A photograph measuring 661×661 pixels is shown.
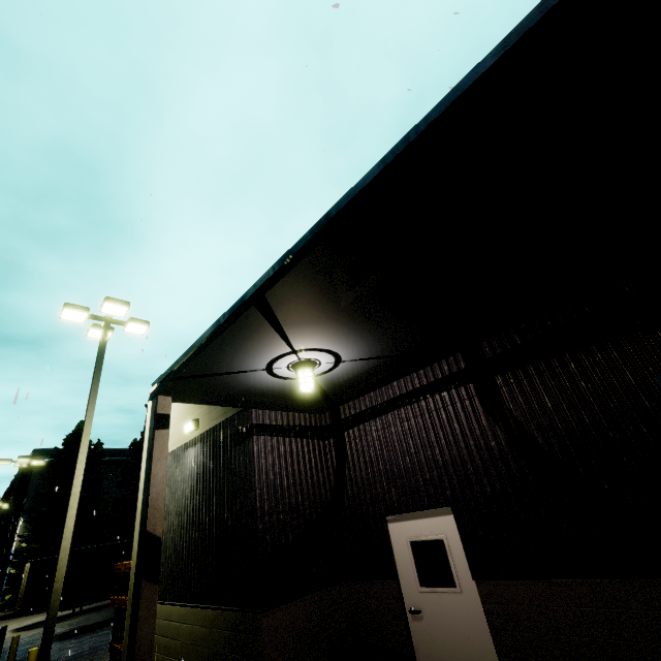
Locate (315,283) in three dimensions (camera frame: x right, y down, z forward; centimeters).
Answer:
(-16, -50, 354)

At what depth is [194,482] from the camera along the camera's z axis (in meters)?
8.05

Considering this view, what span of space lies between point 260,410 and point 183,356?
4.43m

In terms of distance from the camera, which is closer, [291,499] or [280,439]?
[291,499]

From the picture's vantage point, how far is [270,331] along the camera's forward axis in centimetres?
426

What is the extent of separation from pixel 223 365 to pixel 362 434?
3.69 m

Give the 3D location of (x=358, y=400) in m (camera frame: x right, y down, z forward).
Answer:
(0.64, 1.58, 7.50)

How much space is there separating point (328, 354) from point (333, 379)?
1142 mm

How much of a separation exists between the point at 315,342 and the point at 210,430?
16.0ft

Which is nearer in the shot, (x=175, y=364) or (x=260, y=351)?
(x=260, y=351)

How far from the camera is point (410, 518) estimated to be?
6086mm

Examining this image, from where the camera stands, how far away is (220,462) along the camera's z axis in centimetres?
738

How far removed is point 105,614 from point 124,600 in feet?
52.1

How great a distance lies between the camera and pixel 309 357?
518 centimetres

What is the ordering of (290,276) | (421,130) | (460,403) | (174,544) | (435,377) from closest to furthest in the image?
(290,276) → (421,130) → (460,403) → (435,377) → (174,544)

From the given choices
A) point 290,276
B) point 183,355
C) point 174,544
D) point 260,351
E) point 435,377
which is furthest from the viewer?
point 183,355

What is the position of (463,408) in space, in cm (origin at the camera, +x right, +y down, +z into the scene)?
(231, 136, 575)

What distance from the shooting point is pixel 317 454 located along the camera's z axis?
299 inches

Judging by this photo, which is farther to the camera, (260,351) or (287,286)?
(260,351)

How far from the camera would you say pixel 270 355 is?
489cm

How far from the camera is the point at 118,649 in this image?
358 inches

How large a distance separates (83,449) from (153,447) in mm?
5806

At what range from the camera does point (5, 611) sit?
97.2ft
